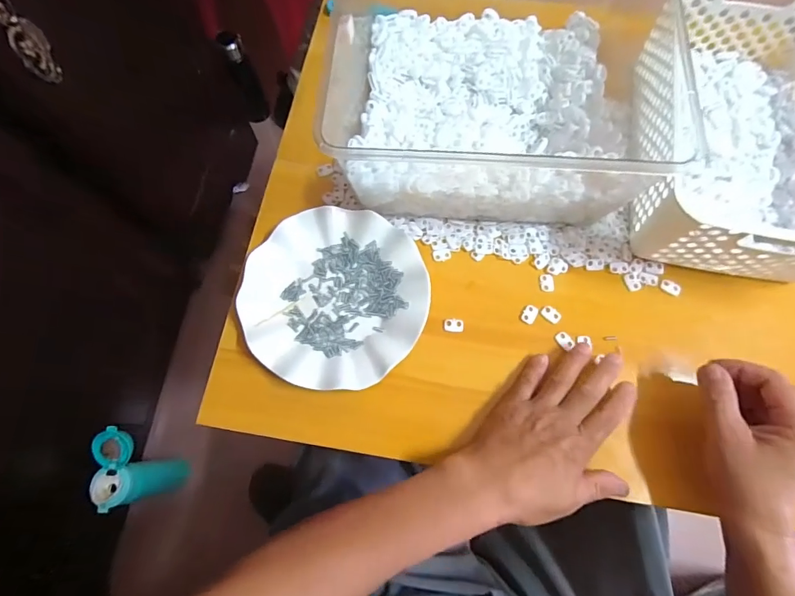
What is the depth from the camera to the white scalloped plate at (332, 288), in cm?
43.2
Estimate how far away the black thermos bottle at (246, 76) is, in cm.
101.0
